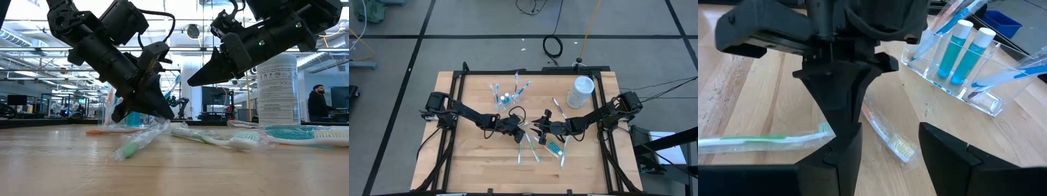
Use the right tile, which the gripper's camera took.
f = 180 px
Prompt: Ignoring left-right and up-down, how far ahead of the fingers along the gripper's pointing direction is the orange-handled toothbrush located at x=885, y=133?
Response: 9.6 centimeters

